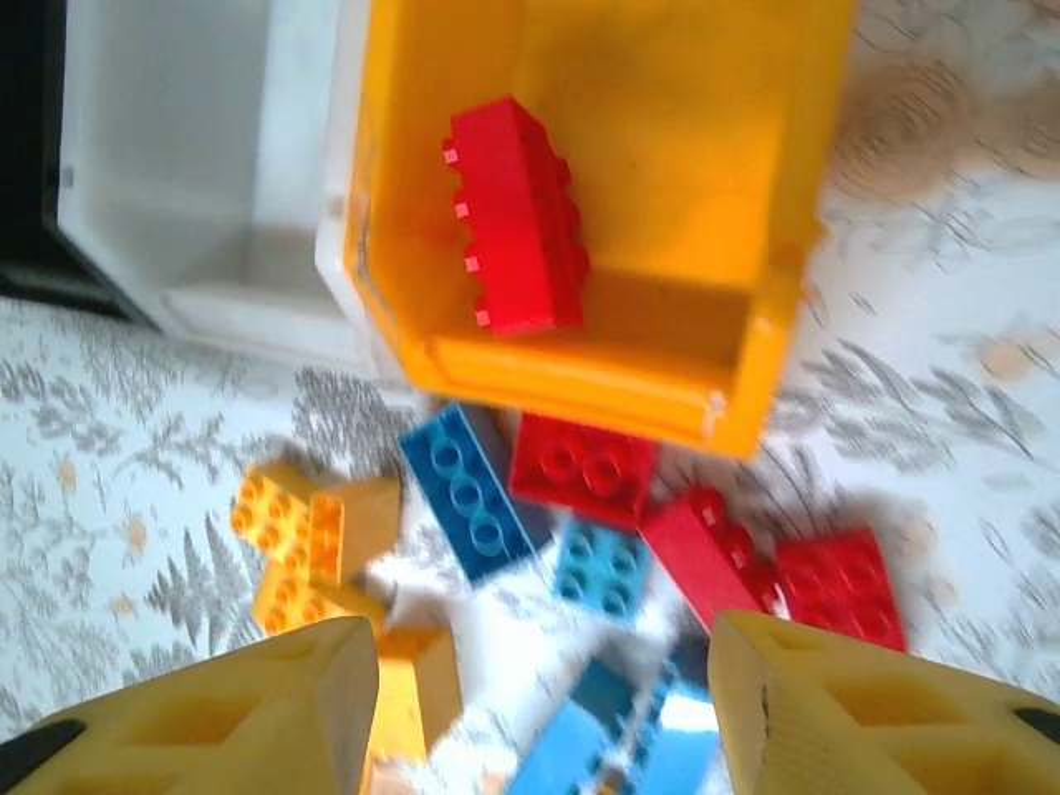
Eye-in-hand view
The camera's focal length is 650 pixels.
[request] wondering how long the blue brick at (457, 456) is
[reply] approx. 6.1 cm
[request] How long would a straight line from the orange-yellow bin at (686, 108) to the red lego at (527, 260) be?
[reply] approx. 9.1 cm
